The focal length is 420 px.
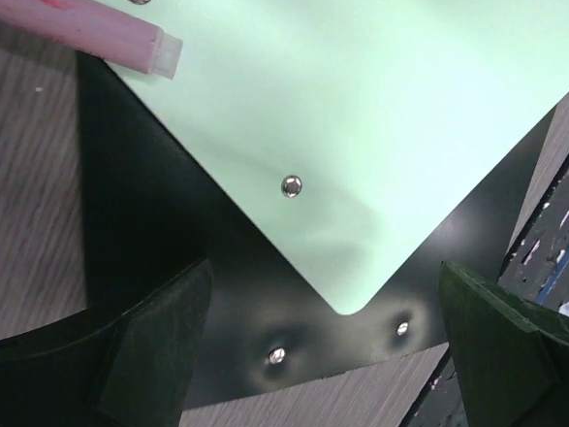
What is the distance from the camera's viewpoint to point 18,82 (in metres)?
0.118

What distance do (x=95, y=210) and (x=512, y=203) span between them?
0.670 feet

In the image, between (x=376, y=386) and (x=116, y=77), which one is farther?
(x=376, y=386)

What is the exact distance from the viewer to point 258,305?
0.174 metres

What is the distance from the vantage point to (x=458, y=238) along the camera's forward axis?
212 mm

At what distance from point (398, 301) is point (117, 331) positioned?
15.4 cm

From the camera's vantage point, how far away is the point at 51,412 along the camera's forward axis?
0.224 feet

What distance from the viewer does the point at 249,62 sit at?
0.424 ft

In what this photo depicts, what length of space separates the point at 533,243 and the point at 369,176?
0.535 ft

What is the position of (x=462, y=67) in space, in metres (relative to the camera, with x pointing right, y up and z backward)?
(0.075, 0.061, -0.167)

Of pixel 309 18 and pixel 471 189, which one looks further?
pixel 471 189

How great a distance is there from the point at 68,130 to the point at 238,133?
48 mm

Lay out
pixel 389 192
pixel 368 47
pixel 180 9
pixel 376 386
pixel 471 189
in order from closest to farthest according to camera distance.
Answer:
pixel 180 9 → pixel 368 47 → pixel 389 192 → pixel 471 189 → pixel 376 386

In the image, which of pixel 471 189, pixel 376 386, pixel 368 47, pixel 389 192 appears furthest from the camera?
pixel 376 386

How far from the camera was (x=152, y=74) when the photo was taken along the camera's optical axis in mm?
120

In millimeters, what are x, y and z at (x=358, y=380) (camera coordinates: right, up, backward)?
(43, -97, -238)

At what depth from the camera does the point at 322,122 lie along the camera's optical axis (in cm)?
14.7

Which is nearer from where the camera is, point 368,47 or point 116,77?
point 116,77

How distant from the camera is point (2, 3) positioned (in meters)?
0.096

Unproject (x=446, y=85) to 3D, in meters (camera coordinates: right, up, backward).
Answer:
(0.067, 0.053, -0.167)

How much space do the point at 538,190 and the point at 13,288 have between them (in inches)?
10.23

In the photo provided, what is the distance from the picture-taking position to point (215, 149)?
0.441ft

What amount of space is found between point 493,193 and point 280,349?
0.135 metres
